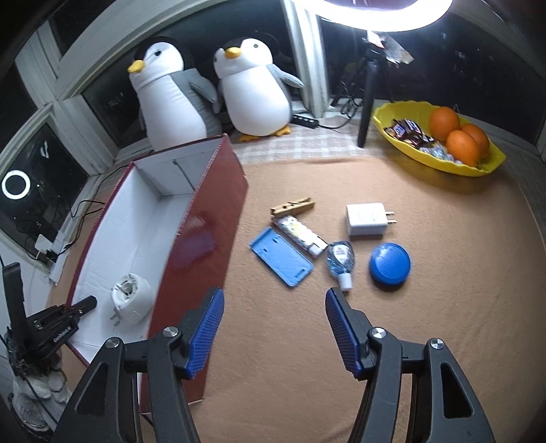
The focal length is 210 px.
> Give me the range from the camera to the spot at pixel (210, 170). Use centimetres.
21.2 centimetres.
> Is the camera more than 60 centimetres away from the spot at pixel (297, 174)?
No.
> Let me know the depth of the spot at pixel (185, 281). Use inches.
7.0 inches.
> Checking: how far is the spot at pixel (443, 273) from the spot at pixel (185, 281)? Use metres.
0.290 metres.
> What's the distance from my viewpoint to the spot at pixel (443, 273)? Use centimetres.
19.4 centimetres.
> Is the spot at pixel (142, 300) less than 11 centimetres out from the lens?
No.
